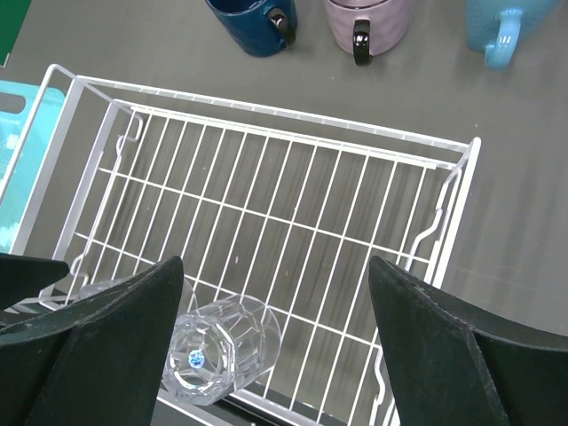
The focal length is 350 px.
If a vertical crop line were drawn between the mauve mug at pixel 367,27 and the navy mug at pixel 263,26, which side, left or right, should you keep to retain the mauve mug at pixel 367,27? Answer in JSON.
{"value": "right"}
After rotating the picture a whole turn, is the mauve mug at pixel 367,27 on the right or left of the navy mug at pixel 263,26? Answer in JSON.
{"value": "right"}
